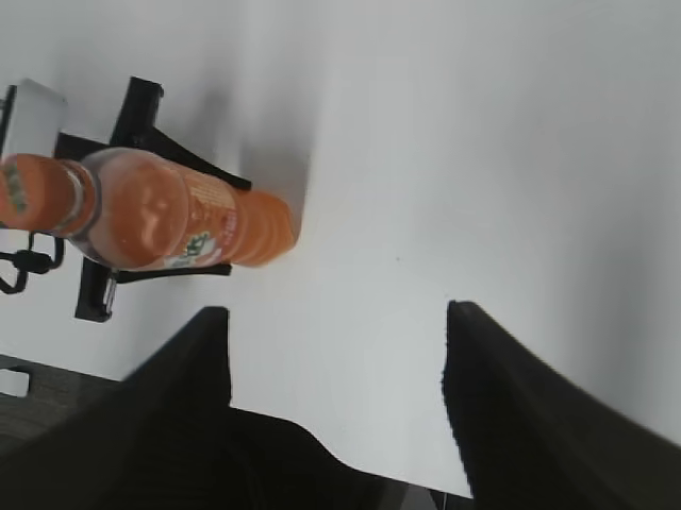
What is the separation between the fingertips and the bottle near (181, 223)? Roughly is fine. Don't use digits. One hundred sixty-four millimetres.
